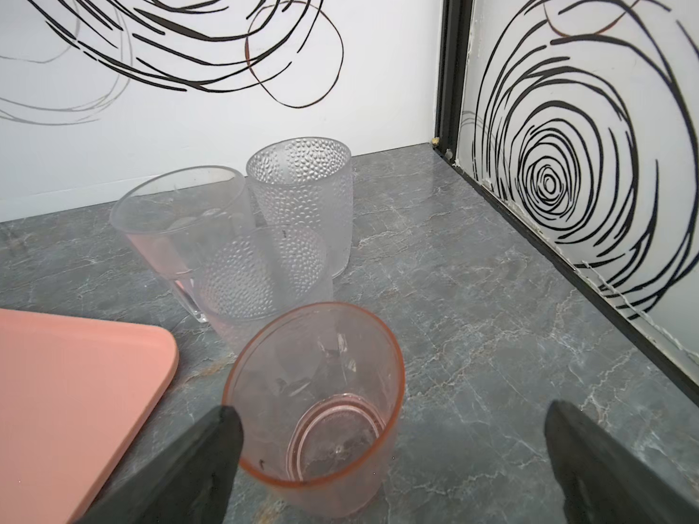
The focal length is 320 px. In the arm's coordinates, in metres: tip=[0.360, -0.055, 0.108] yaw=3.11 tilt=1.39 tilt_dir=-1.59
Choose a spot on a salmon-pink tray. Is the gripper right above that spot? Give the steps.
Salmon-pink tray: at (54, 384)
Going straight down, the gripper lands: below the picture
Error right in the picture: about -0.231 m
Error up in the picture: about 0.074 m
Picture right, in the arm's axes = (cos(yaw), sin(yaw)) = (cos(3.11), sin(3.11)) = (-1.000, 0.032)
Picture up, in the arm's axes = (-sin(yaw), cos(yaw)) = (-0.032, -1.000)
Move = error right * picture right + error up * picture up = -0.231 * (-1.000, 0.032) + 0.074 * (-0.032, -1.000) = (0.229, -0.081) m
Goal = tip + move = (0.360, -0.055) + (0.229, -0.081) = (0.589, -0.136) m
Distance to move = sqrt(0.229^2 + (-0.081)^2) = 0.243 m
Lined up (within 0.02 m)? 0.243 >= 0.02, so no
